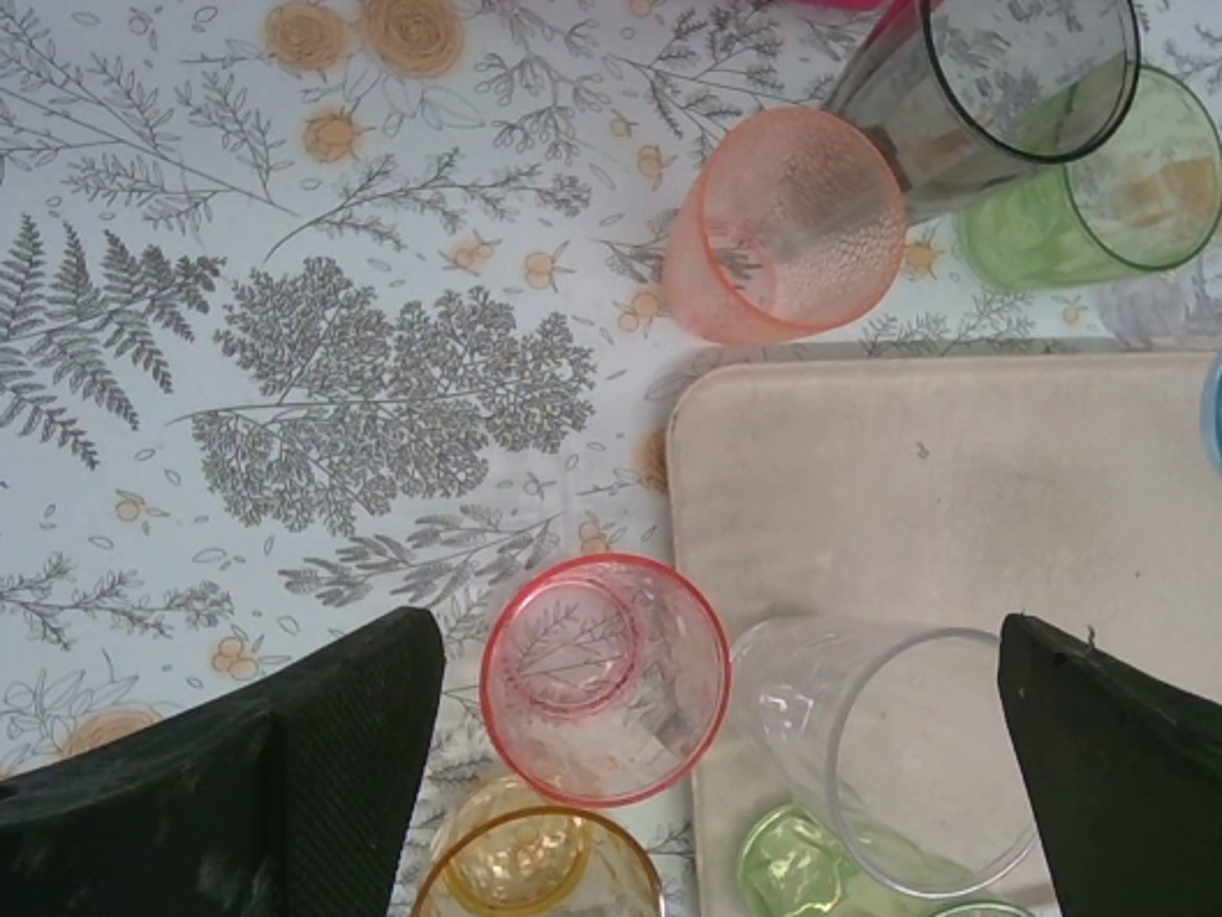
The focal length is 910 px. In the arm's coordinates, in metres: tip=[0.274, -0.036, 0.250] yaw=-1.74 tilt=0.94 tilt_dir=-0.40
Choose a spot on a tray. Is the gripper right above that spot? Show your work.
Tray: pixel (966, 492)
Where the gripper would land: (547, 580)
Gap right in the picture: about 0.200 m
Gap up in the picture: about 0.040 m
Picture right, in the arm's axes = (cos(yaw), sin(yaw)) = (cos(-1.74), sin(-1.74)) = (-0.168, -0.986)
Picture up, in the arm's axes = (-sin(yaw), cos(yaw)) = (0.986, -0.168)
Move = gap right * picture right + gap up * picture up = 0.200 * (-0.168, -0.986) + 0.040 * (0.986, -0.168) = (0.006, -0.204) m
Target = tip + move = (0.274, -0.036) + (0.006, -0.204) = (0.280, -0.240) m
Length of the move = sqrt(0.006^2 + (-0.204)^2) = 0.204 m
Lined up (within 0.02 m)? 0.204 >= 0.02, so no
